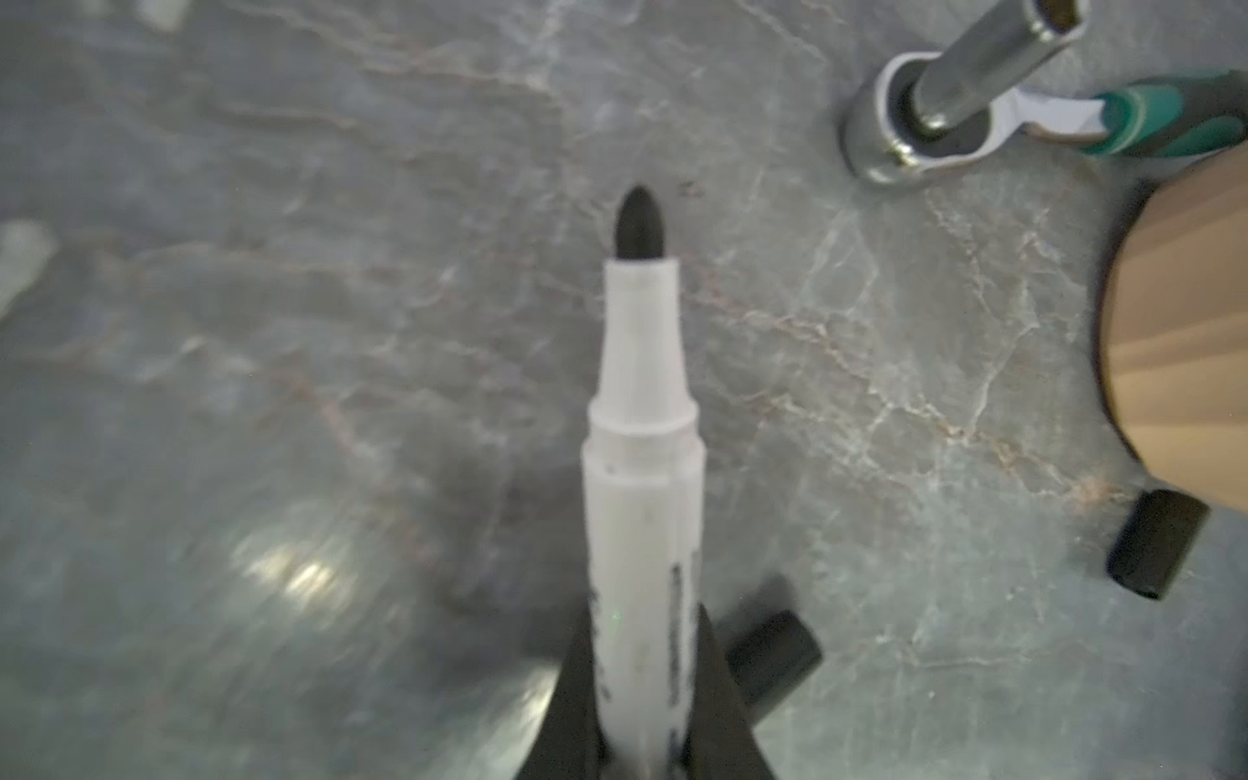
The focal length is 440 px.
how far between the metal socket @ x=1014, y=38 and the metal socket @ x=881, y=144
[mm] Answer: 26 mm
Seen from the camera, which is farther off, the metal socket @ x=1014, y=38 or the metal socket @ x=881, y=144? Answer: the metal socket @ x=881, y=144
